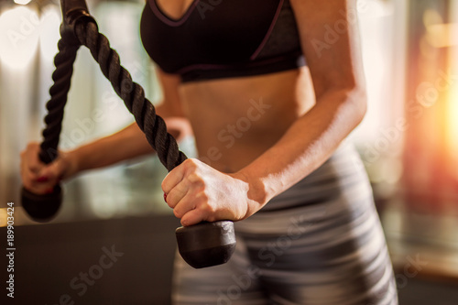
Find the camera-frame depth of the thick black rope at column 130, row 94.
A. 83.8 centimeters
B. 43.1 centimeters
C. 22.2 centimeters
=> A
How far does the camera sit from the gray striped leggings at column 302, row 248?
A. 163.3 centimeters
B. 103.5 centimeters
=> B
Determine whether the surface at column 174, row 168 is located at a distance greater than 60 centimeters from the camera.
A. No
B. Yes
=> B
